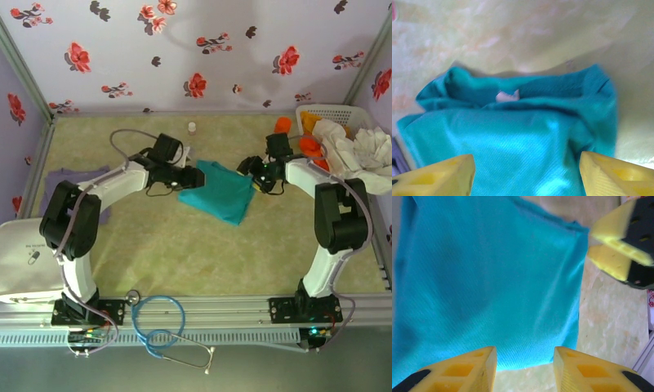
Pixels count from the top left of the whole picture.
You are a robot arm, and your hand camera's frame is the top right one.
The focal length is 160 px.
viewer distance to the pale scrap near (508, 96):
0.149 m.
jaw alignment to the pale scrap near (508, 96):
Left: 0.017 m / up: 0.011 m.
